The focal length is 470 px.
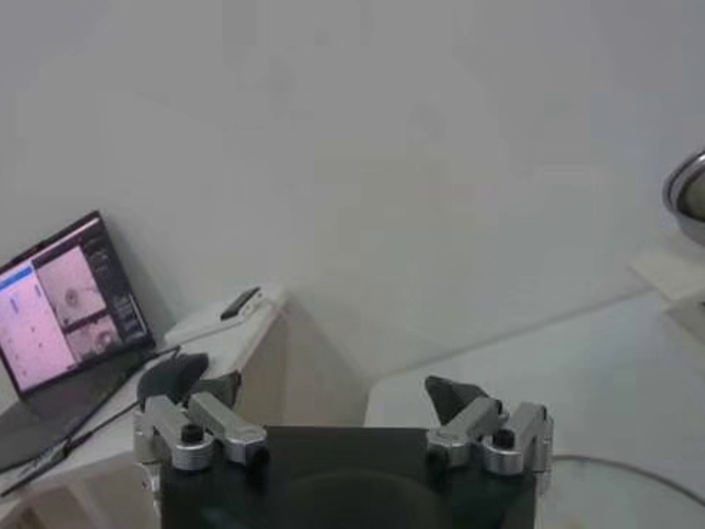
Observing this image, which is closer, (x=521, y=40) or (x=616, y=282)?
(x=521, y=40)

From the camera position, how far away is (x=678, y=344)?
368mm

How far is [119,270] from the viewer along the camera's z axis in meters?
0.763

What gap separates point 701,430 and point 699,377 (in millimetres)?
72

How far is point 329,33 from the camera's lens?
619 mm

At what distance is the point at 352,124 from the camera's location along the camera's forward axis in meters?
0.653

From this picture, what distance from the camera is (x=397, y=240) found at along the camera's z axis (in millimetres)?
698

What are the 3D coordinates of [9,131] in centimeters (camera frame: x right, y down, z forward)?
(-57.6, -22.3, 74.5)

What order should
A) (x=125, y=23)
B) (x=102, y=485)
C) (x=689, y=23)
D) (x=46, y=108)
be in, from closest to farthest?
(x=689, y=23) → (x=125, y=23) → (x=46, y=108) → (x=102, y=485)

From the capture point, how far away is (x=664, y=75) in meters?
0.576

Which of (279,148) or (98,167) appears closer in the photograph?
(279,148)

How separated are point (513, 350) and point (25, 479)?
637 mm

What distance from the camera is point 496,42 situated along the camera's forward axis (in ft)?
1.942

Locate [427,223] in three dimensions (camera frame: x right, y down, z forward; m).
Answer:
(0.105, -0.058, 0.683)

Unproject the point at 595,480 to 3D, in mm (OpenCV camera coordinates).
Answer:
(223, 199, 449)

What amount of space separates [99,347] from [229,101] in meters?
0.487

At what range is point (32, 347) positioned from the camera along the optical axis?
84.4cm

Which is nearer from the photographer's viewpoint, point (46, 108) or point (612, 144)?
point (612, 144)

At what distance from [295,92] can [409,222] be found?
242 millimetres

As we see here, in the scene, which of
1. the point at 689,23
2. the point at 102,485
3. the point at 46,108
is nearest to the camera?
the point at 689,23

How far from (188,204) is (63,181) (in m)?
0.232

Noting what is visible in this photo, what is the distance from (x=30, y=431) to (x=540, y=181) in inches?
31.38

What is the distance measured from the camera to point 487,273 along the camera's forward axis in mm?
694
